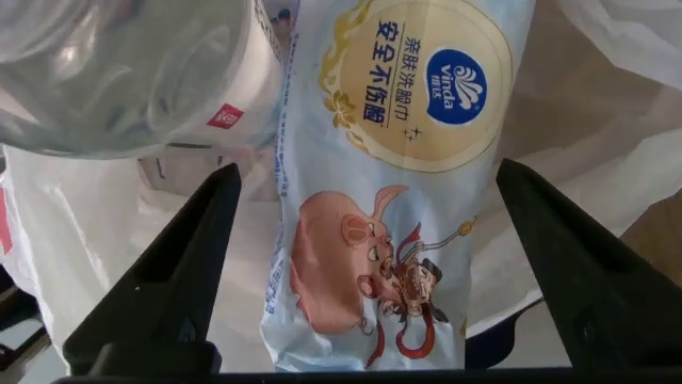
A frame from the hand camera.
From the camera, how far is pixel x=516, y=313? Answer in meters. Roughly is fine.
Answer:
0.19
